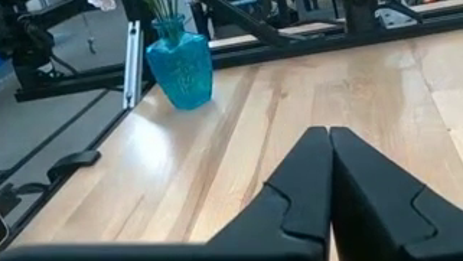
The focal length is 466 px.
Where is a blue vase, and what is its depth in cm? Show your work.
Location: (181, 68)
Edge pixels: (150, 71), (209, 51)
Size in the image = sqrt((209 - 150)^2 + (71 - 51)^2) = 62 px
True size: about 7.8 cm
Distance from the camera = focal length * true size / size in the image = 466 * 7.8 / 62 = 58.6 cm
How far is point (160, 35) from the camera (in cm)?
56.9
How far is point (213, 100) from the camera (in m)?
0.669
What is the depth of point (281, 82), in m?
0.675
